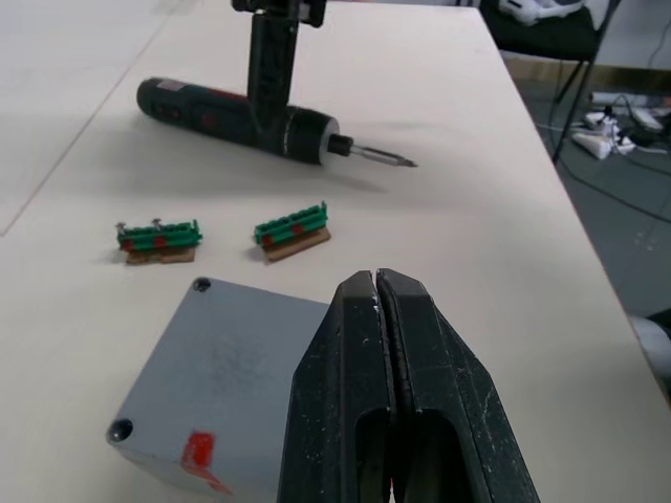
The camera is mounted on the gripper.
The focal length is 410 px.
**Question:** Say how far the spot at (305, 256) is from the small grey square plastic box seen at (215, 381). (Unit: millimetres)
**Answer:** Close to 124 millimetres.

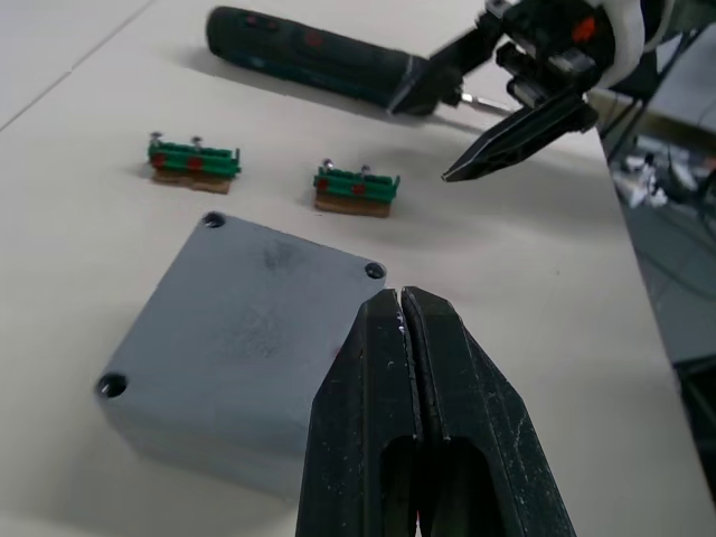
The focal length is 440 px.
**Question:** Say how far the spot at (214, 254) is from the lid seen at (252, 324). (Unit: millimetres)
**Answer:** Close to 31 millimetres.

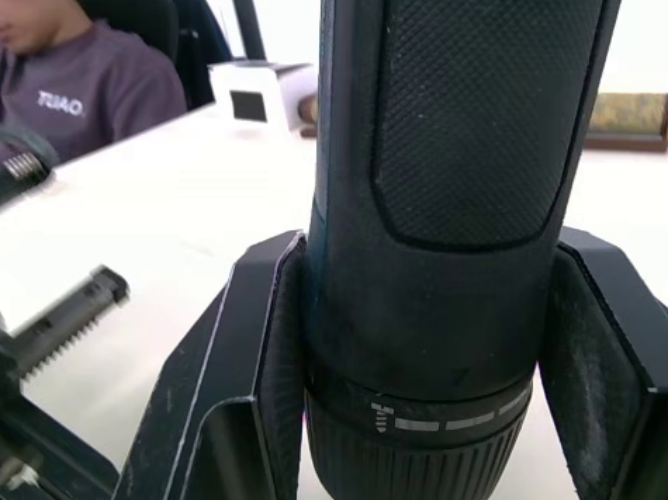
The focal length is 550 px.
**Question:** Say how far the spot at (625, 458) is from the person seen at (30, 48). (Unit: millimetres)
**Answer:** Close to 1109 millimetres.

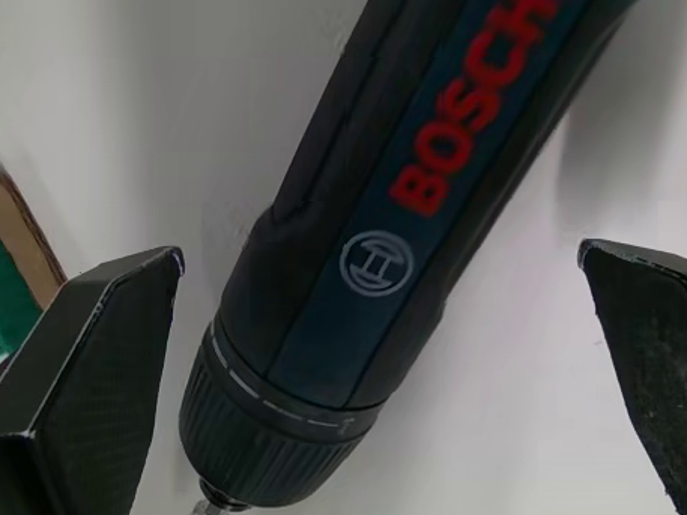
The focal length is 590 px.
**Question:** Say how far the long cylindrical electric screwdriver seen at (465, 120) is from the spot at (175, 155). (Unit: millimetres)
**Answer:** Close to 75 millimetres.

